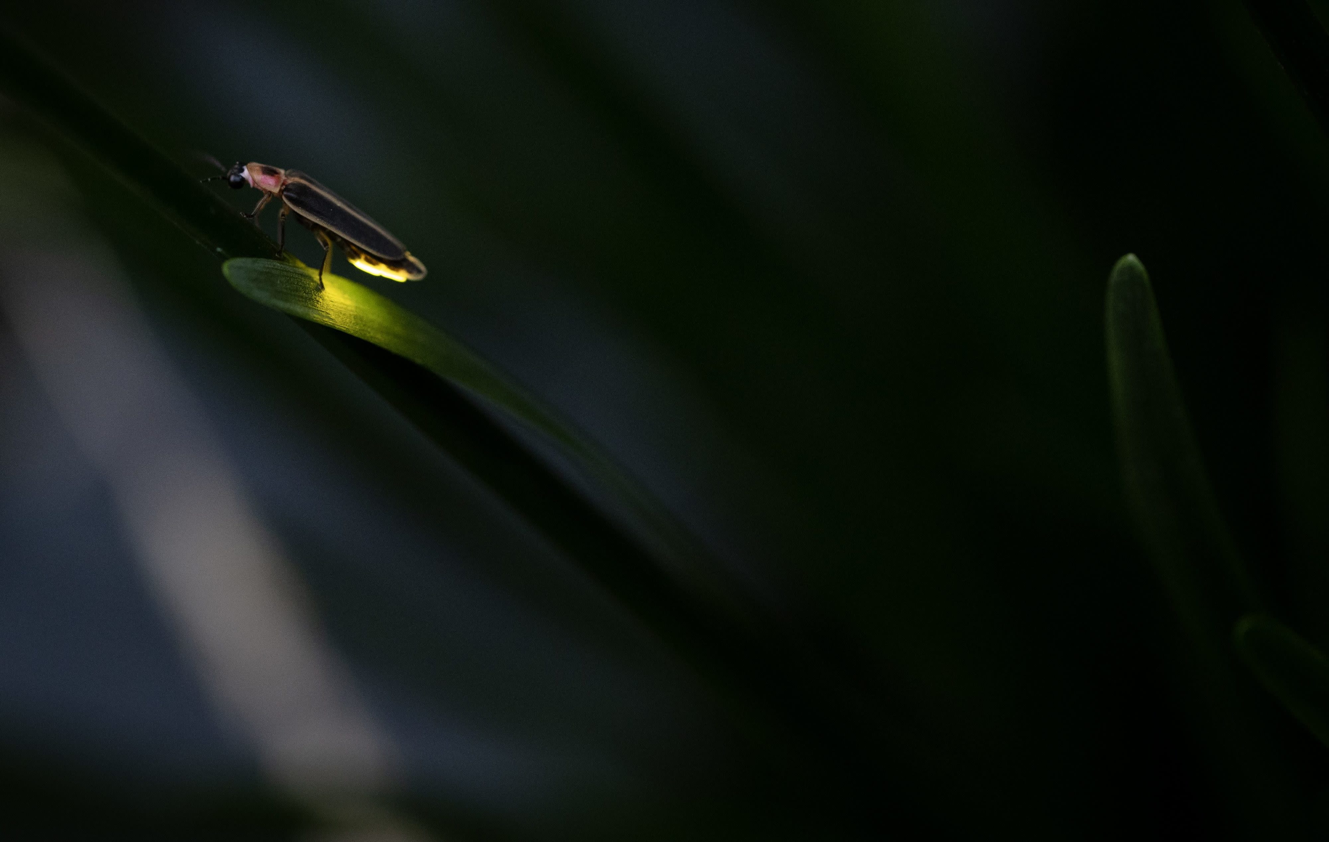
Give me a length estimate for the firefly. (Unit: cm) 1.4
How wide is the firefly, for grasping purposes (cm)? 0.5
